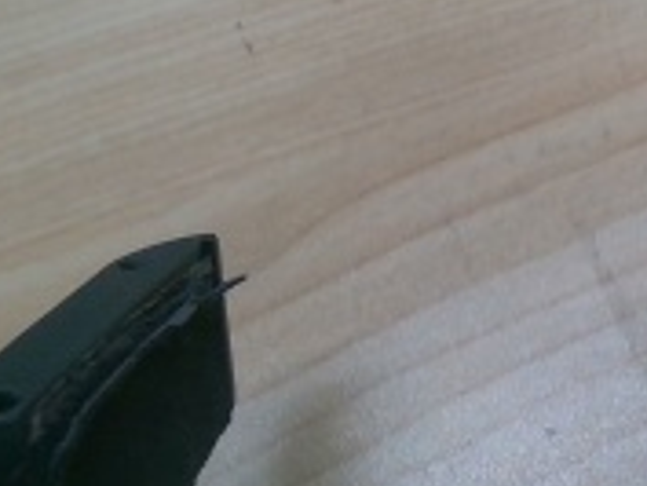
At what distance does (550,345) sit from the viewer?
0.390 ft

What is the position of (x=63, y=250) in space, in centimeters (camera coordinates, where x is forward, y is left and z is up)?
(14.9, 4.3, -0.1)

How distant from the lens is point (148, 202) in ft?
0.488

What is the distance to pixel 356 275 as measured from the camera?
13.2cm

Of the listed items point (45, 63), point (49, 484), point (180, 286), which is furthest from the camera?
point (45, 63)

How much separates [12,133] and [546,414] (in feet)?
0.367

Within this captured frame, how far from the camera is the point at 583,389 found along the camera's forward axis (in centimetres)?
11.5

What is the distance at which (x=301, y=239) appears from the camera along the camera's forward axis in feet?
0.452

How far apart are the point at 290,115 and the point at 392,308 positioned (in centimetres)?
4.3

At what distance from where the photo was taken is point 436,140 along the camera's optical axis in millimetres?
139

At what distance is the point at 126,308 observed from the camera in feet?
0.261

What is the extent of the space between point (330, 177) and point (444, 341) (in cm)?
3.7

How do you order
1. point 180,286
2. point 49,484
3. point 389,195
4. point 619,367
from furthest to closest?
point 389,195 > point 619,367 > point 180,286 > point 49,484

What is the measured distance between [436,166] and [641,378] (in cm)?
5.0

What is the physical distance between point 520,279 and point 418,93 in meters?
0.041

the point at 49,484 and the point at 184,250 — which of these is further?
the point at 184,250

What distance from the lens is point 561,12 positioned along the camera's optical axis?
5.64 inches

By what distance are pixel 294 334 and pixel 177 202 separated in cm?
3.4

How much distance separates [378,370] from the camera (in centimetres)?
12.5

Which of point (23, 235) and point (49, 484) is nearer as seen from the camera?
point (49, 484)

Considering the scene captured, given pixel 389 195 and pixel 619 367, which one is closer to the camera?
pixel 619 367

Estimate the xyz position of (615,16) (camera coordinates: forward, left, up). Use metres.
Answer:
(0.140, -0.054, 0.043)

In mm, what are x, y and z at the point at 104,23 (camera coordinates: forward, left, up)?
(169, 42, 44)
